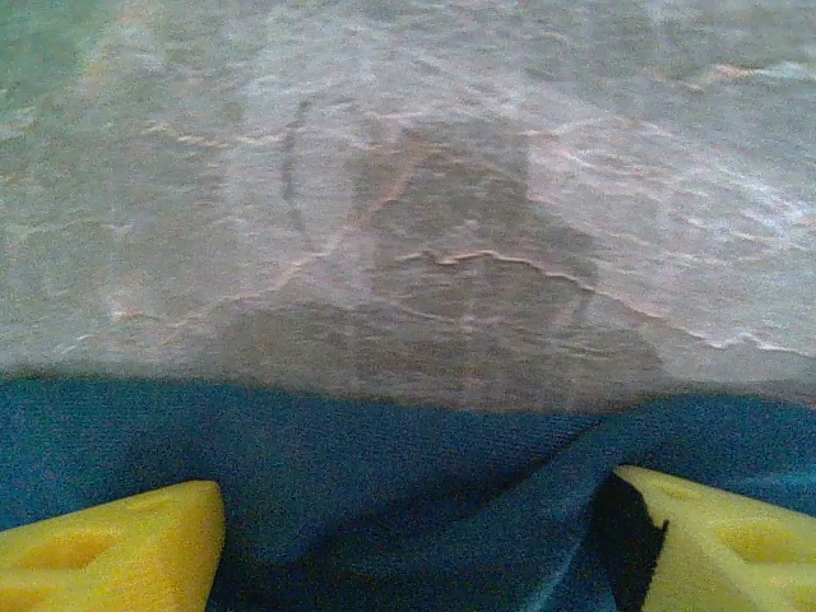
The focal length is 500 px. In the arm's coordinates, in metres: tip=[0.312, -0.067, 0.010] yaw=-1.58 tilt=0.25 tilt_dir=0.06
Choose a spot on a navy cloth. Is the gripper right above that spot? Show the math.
Navy cloth: at (366, 506)
Spot straight below the gripper: (408, 492)
Gap right in the picture ≈ -0.007 m
Gap up in the picture ≈ 0.001 m
Picture right, in the arm's axes = (cos(yaw), sin(yaw)) = (cos(-1.58), sin(-1.58)) = (-0.009, -1.000)
Picture up, in the arm's axes = (-sin(yaw), cos(yaw)) = (1.000, -0.009)
Move = gap right × picture right + gap up × picture up = -0.007 × (-0.009, -1.000) + 0.001 × (1.000, -0.009) = (0.001, 0.007) m
Target = tip + move = (0.312, -0.067) + (0.001, 0.007) = (0.313, -0.060) m
Distance to move = √(0.001² + 0.007²) = 0.007 m
Lined up (within 0.02 m)? 0.007 < 0.02, so yes
